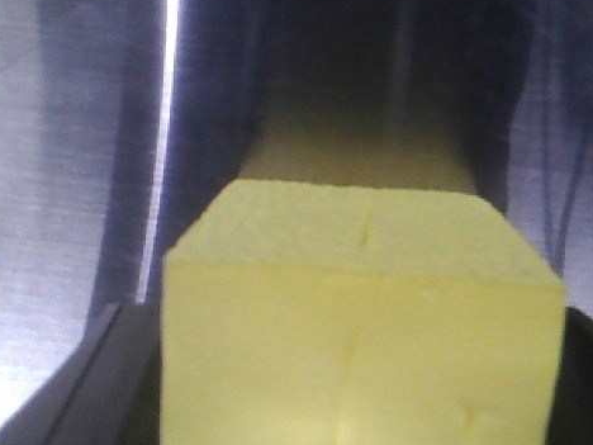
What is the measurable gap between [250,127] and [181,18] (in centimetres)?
2.5

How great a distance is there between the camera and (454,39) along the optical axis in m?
0.12

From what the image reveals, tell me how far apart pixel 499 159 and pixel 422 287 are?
0.06 m

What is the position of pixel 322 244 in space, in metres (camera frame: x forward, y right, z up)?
(0.085, 0.004, -0.003)

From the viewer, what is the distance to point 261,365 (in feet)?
0.26

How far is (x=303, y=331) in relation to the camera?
0.08 metres

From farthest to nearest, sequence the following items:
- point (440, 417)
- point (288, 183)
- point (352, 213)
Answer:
1. point (288, 183)
2. point (352, 213)
3. point (440, 417)

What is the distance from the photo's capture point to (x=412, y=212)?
4.02 inches

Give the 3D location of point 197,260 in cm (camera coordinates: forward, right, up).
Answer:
(7.7, -1.2, -0.5)

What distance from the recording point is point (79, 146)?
133mm

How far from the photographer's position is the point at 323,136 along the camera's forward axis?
13.1cm

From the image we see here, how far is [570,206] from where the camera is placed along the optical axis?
0.13 meters

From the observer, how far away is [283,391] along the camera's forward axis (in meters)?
0.08

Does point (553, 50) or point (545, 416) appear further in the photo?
point (553, 50)

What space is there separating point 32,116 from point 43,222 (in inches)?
0.90

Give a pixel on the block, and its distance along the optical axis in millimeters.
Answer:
(357, 331), 77 millimeters

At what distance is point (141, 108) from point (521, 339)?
88mm

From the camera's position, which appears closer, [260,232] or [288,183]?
[260,232]
